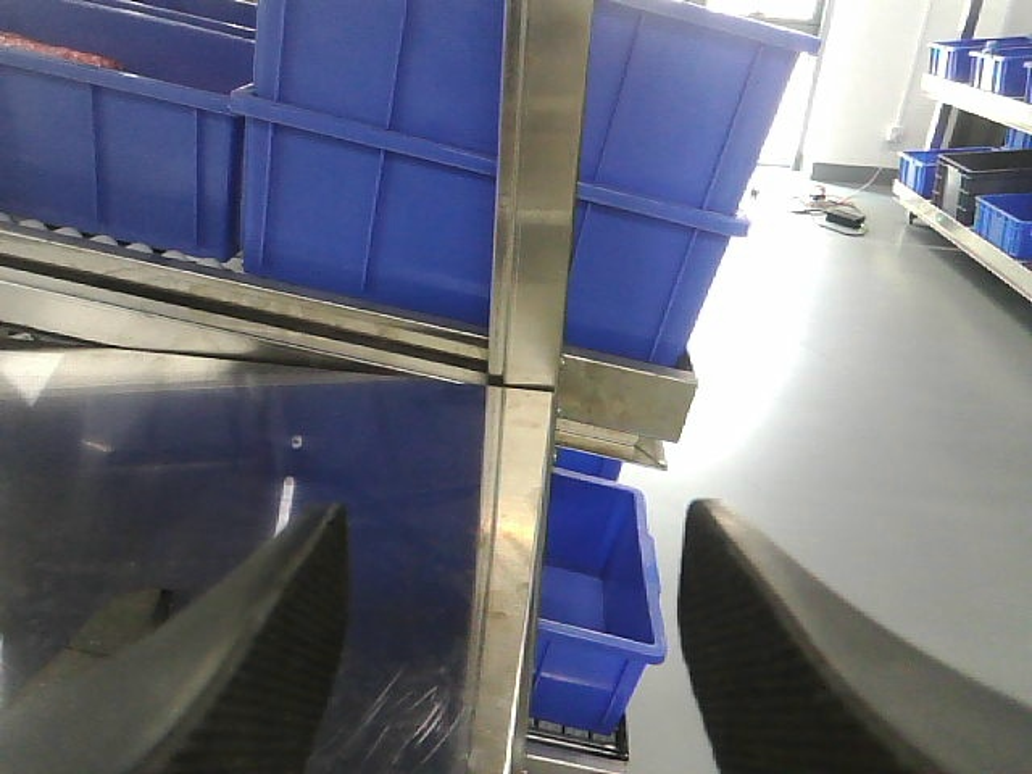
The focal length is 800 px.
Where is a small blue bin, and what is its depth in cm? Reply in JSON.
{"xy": [607, 576], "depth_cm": 138.8}
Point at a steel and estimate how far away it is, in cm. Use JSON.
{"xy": [545, 31], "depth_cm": 59.0}
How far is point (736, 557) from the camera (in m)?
0.099
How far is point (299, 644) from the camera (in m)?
0.095
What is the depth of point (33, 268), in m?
0.755
